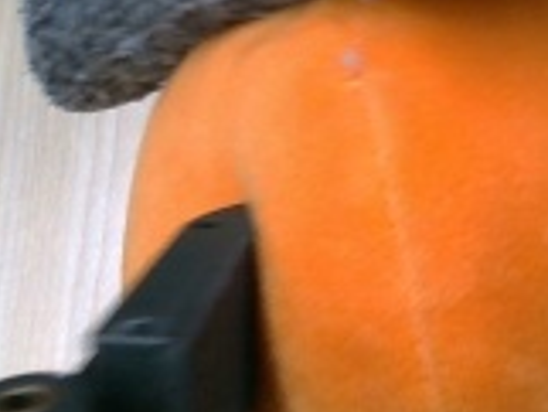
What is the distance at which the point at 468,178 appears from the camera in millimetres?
74

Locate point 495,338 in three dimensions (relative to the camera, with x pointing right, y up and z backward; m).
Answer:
(0.022, -0.013, -0.071)

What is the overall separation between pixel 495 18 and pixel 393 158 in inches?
0.79

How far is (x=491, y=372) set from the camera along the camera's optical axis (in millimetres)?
71

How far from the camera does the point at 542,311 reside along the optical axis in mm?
71

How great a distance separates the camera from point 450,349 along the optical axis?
7.1 centimetres

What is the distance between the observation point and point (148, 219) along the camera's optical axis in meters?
0.102

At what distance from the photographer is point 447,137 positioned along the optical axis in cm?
7.5

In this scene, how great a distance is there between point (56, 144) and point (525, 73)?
17.0cm

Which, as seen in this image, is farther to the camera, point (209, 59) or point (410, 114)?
point (209, 59)

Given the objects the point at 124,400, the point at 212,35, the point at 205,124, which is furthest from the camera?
the point at 212,35

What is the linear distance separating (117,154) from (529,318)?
16.3 centimetres

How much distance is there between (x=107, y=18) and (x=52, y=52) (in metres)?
0.019

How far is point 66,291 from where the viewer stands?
0.653 feet

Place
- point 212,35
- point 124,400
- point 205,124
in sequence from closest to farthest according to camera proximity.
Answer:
point 124,400 → point 205,124 → point 212,35

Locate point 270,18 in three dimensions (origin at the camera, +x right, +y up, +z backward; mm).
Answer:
(0, 28, -111)

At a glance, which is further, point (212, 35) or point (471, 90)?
point (212, 35)

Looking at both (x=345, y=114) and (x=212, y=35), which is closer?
(x=345, y=114)

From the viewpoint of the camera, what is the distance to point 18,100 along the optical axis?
23.2 centimetres

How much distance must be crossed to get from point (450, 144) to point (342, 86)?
1.4 cm

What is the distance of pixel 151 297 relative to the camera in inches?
2.93

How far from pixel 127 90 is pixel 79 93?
11 millimetres

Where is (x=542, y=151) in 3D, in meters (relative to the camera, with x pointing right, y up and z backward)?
(0.028, 0.006, -0.073)
